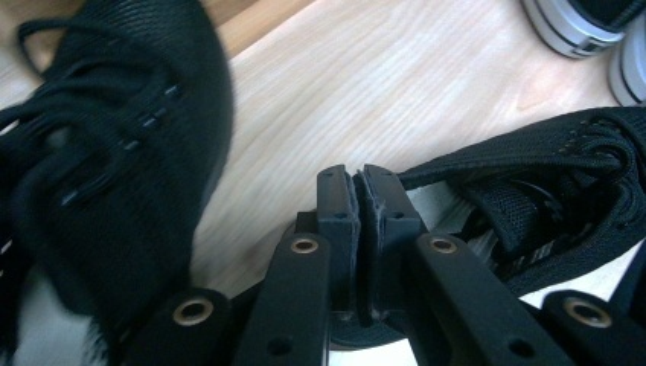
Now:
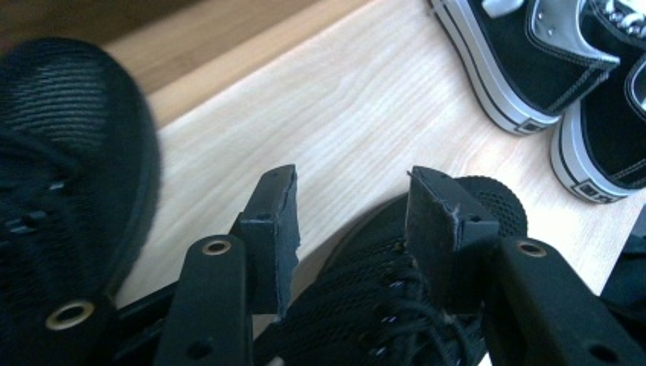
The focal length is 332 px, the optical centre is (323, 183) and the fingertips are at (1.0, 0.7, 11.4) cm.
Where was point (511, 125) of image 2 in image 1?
[568, 47]
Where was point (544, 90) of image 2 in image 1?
[607, 4]
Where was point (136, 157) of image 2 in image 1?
[220, 79]
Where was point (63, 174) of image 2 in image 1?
[175, 79]
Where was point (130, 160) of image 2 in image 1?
[217, 80]
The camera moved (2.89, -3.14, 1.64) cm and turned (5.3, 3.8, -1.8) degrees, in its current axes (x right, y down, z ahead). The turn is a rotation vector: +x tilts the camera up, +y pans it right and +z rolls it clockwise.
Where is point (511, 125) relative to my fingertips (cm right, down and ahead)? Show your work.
Same point in image 1: (568, 47)
Lens distortion: small
Without the rotation = (568, 47) rotated by (-5.3, -3.8, 1.8) degrees = (532, 93)
Parallax in y = 93 - 125 = -32 px
Pixels from centre = 93 - 183 = -90 px
Depth = (focal length * move down - pixels from centre * move ahead) / parallax = (332 * (-3.14) - (-90) * 1.64) / (-32) = (-1042.48 - (-147.6)) / (-32) = -894.88 / (-32) = 28.0 cm
Right of the camera = (x - centre x) * depth / focal length = (511 - 323) * 28.0 / 332 = 15.9 cm
Down from the camera = (y - centre y) * depth / focal length = (125 - 183) * 28.0 / 332 = -4.9 cm
Offset = (right, down, depth) - fingertips = (15.9, -4.9, 28.0) - (1.0, 0.7, 11.4) = (14.9, -5.6, 16.6) cm
Is that point where the fingertips would close? no
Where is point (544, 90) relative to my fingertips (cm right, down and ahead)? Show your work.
Same point in image 1: (607, 4)
Lens distortion: small
Without the rotation = (607, 4) rotated by (-5.3, -3.8, 1.8) degrees = (565, 57)
Parallax in y = 57 - 90 = -33 px
Pixels from centre = 57 - 183 = -126 px
Depth = (focal length * move down - pixels from centre * move ahead) / parallax = (332 * (-3.14) - (-126) * 1.64) / (-33) = (-1042.48 - (-206.64)) / (-33) = -835.84 / (-33) = 25.3 cm
Right of the camera ≈ 17.1 cm
Down from the camera ≈ -7.1 cm
Offset = (right, down, depth) - fingertips = (17.1, -7.1, 25.3) - (1.0, 0.7, 11.4) = (16.1, -7.8, 13.9) cm
Is that point where the fingertips would close? no
